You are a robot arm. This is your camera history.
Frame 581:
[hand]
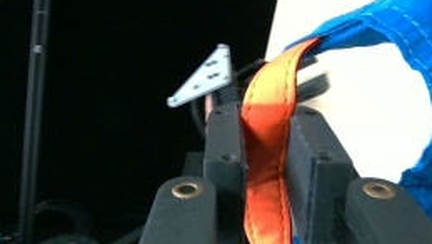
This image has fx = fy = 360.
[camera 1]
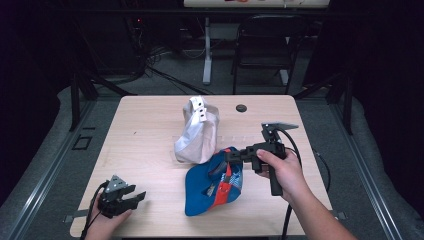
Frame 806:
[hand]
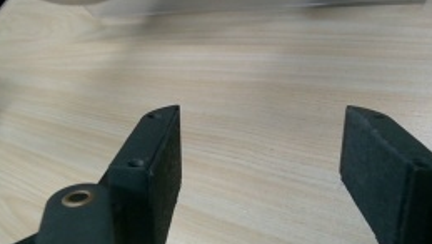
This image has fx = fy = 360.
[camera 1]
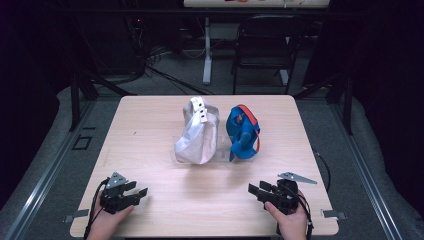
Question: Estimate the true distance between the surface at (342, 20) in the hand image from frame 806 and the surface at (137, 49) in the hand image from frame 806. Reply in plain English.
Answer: The straight-line distance between the surface at (342, 20) in the hand image from frame 806 and the surface at (137, 49) in the hand image from frame 806 is 165 mm.

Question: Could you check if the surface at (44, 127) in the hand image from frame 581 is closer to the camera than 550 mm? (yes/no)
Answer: no

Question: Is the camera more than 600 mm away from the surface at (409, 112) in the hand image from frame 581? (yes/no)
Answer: no

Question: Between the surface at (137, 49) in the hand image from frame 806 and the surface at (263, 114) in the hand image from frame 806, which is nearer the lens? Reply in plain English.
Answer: Comparing the surface at (263, 114) in the hand image from frame 806 with the surface at (137, 49) in the hand image from frame 806, the nearer to the camera is the surface at (263, 114) in the hand image from frame 806.

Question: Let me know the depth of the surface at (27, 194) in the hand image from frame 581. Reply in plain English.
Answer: From the lens, the surface at (27, 194) in the hand image from frame 581 is about 1196 mm away.

